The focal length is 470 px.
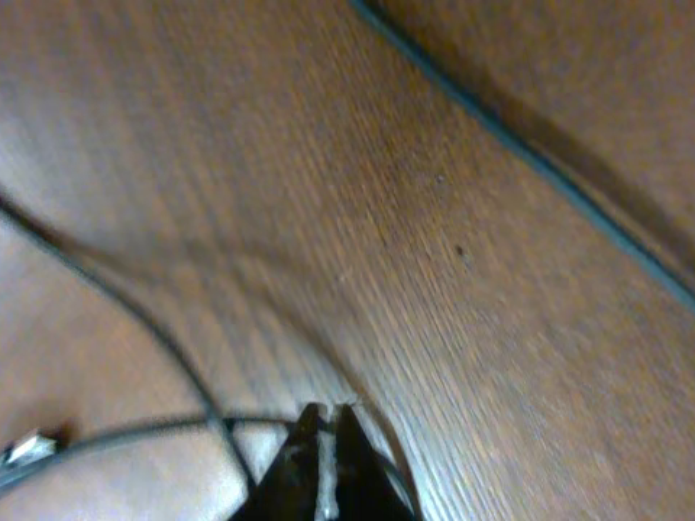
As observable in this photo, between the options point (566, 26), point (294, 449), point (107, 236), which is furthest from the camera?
point (107, 236)

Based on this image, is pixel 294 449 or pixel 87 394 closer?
pixel 294 449

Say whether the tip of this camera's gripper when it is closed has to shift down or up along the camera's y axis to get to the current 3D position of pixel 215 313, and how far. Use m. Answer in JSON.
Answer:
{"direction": "up", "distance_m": 0.019}

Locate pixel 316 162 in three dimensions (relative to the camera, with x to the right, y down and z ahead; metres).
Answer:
(-0.008, -0.025, 0.120)

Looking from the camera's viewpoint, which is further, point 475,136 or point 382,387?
point 382,387

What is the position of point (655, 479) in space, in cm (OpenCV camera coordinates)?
(8.9, 6.3, 13.6)

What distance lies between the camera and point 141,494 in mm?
158

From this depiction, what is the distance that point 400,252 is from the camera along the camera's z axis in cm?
12.5

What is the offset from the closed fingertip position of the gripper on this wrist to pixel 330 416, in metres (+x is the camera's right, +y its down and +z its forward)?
(-0.002, 0.013, 0.046)

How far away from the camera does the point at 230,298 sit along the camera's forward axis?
5.26 inches

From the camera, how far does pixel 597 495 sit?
0.456 ft

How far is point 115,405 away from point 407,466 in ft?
0.310

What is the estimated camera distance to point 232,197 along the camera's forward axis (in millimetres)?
125

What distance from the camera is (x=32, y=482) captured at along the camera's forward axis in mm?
162

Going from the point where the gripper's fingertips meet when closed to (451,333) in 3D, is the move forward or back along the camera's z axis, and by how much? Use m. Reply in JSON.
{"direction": "forward", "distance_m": 0.034}

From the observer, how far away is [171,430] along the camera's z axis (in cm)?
14.9

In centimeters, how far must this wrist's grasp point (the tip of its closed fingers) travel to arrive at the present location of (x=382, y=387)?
4.3

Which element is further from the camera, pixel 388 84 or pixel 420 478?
pixel 420 478

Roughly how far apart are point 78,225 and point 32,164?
20mm

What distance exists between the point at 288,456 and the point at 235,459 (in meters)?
0.092

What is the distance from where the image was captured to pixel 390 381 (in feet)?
0.445

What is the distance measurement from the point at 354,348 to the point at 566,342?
0.058 m

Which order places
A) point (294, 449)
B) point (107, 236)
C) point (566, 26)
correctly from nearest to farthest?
point (294, 449)
point (566, 26)
point (107, 236)

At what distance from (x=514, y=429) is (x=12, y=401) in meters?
0.161

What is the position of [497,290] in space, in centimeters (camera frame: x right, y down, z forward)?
(3.9, 0.8, 12.5)

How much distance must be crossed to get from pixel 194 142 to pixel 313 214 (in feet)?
0.119

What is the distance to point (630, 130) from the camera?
0.364 feet
